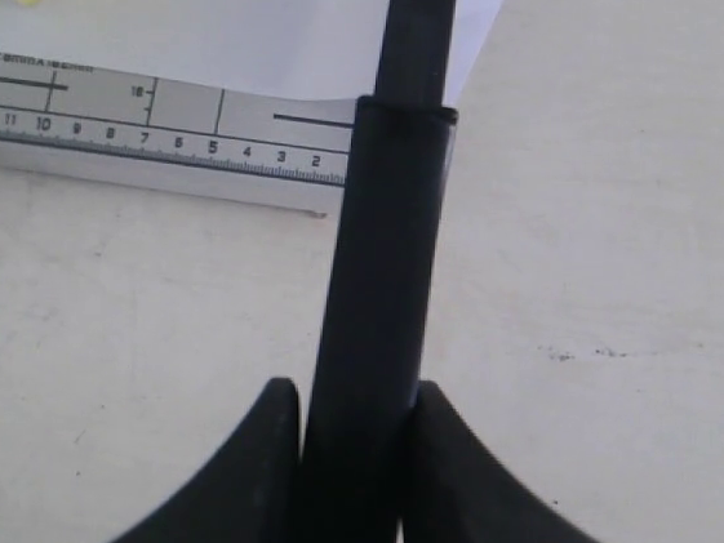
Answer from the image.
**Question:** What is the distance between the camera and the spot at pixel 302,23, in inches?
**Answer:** 7.2 in

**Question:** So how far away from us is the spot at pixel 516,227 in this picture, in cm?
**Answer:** 21.5 cm

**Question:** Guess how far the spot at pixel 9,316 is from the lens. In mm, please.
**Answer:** 215 mm

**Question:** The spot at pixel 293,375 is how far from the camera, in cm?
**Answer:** 21.1 cm

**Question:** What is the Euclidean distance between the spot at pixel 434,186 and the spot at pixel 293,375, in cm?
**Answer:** 11.6 cm

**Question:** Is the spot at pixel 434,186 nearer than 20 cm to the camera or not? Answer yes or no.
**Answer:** yes

